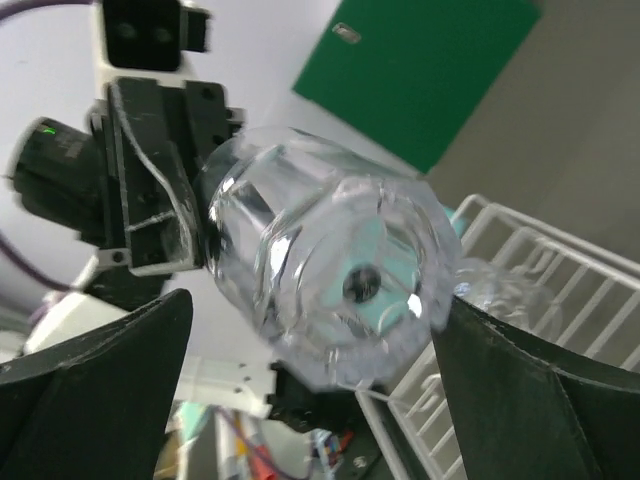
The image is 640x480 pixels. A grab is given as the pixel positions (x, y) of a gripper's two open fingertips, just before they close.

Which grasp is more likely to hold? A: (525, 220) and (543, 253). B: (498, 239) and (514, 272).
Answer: B

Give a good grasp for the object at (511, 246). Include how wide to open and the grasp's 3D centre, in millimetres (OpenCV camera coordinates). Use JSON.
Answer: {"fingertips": [[502, 239], [531, 253]], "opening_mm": 49, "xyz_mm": [242, 3, 480]}

